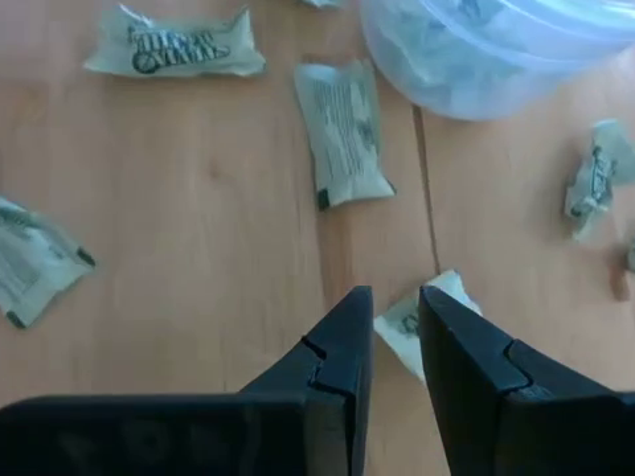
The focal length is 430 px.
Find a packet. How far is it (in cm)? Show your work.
Location: (150, 48)
Endpoints: (99, 40), (255, 44)
Apparent size = √((255 - 99)² + (44 - 40)²) = 156 px
Real size ≈ 5.3 cm
Depth = focal length × real size / apparent size = 430 × 5.3 / 156 = 14.6 cm
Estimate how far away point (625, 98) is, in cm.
20.2
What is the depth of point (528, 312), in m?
0.17
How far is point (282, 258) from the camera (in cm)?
15.2
